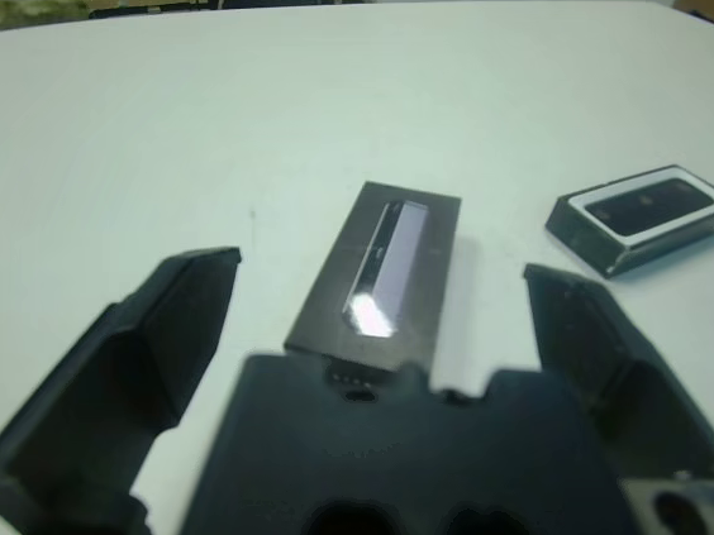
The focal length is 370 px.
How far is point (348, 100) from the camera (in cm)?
33.4
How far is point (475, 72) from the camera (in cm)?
39.5
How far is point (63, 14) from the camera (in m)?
1.511
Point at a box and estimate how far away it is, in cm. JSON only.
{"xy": [370, 314], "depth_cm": 14.4}
